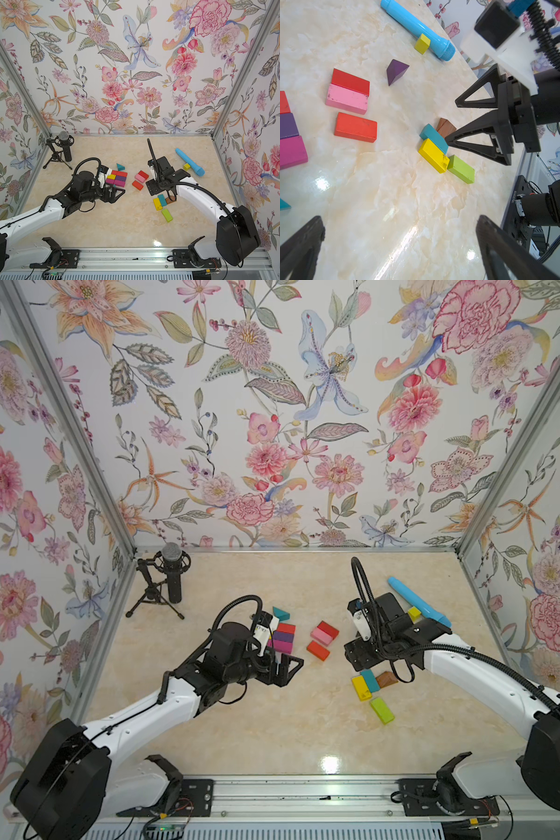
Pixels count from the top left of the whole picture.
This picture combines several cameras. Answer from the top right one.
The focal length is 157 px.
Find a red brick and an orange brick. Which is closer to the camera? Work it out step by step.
Red brick: pixel (351, 81), depth ≈ 25.6 cm
Orange brick: pixel (356, 127), depth ≈ 22.8 cm
Depths: 22.8 < 25.6
Closer: orange brick
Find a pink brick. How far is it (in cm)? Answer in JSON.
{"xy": [347, 100], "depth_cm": 24.2}
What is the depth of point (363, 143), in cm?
24.3
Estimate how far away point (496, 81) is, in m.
0.22
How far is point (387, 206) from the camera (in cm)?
22.4
